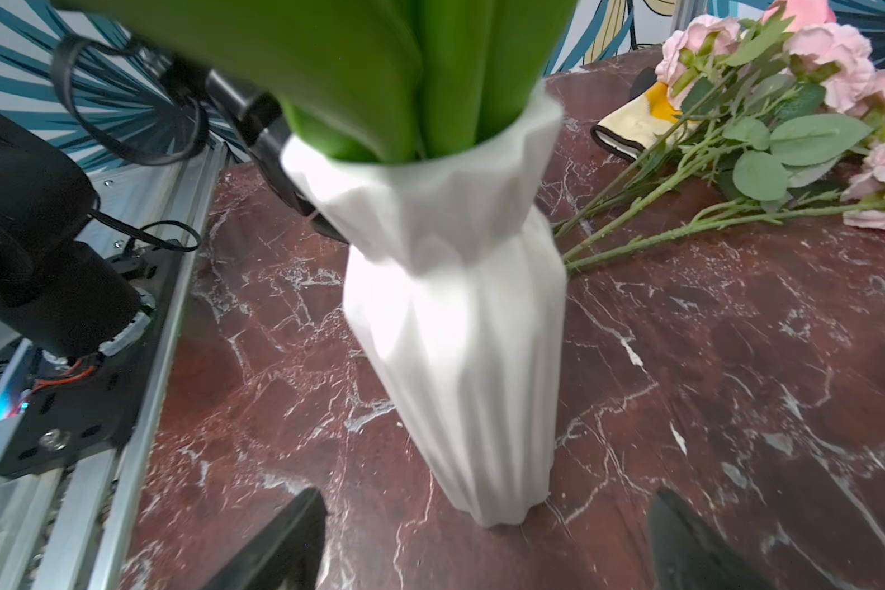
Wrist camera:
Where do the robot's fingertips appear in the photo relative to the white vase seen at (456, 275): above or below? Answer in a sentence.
In the photo, the robot's fingertips are below the white vase seen at (456, 275).

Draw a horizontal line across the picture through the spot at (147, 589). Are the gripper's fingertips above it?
Yes.

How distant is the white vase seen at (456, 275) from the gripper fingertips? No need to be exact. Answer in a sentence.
The straight-line distance between the gripper tips and the white vase seen at (456, 275) is 6 cm.

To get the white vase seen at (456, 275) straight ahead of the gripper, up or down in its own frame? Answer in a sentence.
In the gripper's frame, pointing straight at the white vase seen at (456, 275) requires the gripper to move up.

